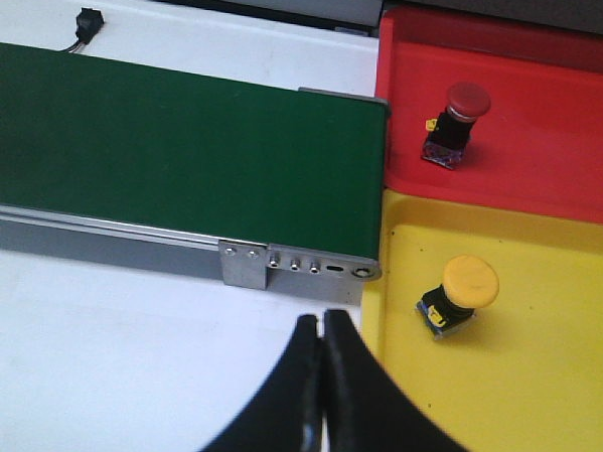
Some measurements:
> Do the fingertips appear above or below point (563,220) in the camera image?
Below
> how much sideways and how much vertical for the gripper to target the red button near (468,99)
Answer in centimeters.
11.9 cm to the right; 1.7 cm up
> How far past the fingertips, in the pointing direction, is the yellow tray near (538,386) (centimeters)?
~20.3 cm
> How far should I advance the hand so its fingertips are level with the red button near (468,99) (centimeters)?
~32.4 cm
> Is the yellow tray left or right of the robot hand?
Right
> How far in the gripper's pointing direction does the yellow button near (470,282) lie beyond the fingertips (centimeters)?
~19.2 cm
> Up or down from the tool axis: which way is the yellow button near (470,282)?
Down
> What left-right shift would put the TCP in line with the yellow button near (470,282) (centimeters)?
9.5 cm to the right
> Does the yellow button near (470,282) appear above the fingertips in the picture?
Yes
